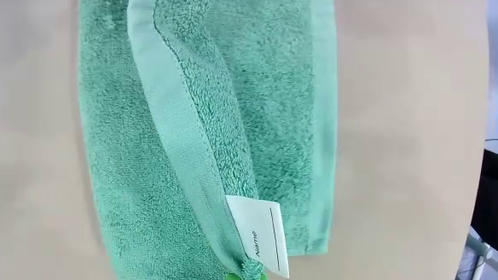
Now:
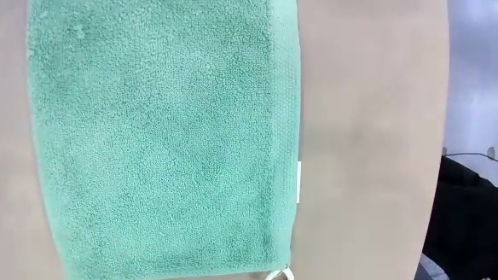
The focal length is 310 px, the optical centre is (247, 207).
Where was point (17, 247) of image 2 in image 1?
[76, 239]
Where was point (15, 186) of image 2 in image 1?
[78, 174]
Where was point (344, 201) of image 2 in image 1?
[403, 189]
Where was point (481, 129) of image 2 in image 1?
out of view
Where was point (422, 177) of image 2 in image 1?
[468, 167]
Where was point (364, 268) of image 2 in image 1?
[418, 254]
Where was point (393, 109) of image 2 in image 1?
[444, 104]
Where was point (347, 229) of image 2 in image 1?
[405, 216]
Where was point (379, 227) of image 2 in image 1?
[432, 214]
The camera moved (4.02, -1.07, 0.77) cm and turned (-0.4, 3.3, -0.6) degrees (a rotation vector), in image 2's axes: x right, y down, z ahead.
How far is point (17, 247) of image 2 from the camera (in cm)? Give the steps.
Match in image 1: (76, 239)
Lens distortion: too large to triangulate
Depth by eye ≈ 20.2 cm
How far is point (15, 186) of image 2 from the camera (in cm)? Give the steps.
Match in image 1: (78, 174)
Lens distortion: too large to triangulate
Depth by eye ≈ 18.6 cm
